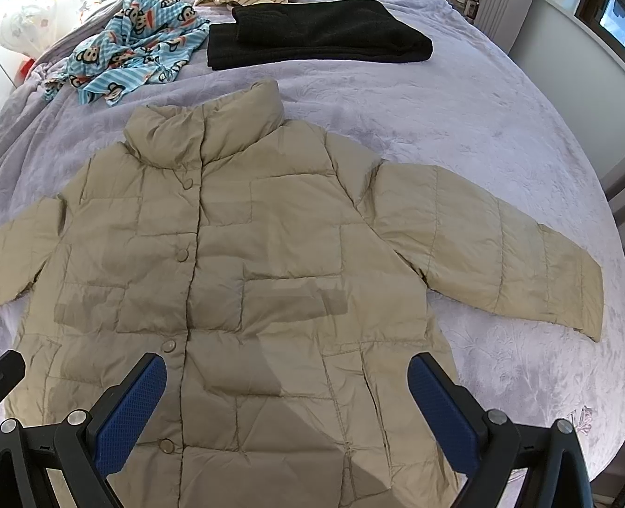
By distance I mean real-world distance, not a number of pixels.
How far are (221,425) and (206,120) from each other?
360 millimetres

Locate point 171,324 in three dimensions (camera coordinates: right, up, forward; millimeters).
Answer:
(-142, -71, 259)

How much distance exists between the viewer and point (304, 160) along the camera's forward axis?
33.3 cm

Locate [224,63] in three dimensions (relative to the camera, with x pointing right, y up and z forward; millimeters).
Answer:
(-159, 374, 448)

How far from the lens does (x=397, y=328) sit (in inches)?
10.38

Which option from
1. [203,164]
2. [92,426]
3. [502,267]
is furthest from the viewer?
[203,164]

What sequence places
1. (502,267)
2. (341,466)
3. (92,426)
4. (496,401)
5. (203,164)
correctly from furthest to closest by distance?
1. (203,164)
2. (502,267)
3. (496,401)
4. (341,466)
5. (92,426)

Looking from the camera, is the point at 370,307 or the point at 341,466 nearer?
the point at 341,466

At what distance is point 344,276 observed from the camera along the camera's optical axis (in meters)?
0.283

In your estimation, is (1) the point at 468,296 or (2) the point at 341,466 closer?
(2) the point at 341,466

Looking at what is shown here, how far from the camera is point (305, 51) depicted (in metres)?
0.472

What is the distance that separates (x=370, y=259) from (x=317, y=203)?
0.281 feet

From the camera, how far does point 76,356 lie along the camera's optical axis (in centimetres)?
21.9

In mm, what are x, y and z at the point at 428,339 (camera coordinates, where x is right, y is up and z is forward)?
(118, -83, 261)

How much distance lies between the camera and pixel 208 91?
0.418m

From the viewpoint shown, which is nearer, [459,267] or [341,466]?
[341,466]

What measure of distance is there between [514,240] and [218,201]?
0.380 m

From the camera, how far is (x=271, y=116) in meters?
0.338

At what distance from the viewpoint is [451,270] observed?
284mm

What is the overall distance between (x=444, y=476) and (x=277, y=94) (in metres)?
0.486

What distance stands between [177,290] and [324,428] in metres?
0.200

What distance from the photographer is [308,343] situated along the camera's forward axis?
0.258m

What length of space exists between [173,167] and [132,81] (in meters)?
0.326
